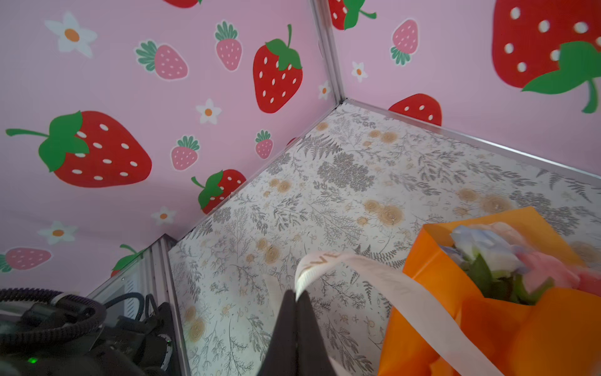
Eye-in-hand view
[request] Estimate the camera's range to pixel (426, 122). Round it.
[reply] approximately 56cm
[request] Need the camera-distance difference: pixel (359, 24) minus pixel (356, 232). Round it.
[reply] approximately 11cm
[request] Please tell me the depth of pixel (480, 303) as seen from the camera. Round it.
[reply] approximately 25cm
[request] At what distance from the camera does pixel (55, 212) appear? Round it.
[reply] approximately 48cm
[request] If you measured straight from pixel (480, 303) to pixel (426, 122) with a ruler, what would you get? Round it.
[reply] approximately 44cm
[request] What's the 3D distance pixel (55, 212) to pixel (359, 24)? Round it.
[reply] approximately 84cm
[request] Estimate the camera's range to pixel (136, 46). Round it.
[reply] approximately 43cm
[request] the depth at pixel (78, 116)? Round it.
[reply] approximately 43cm
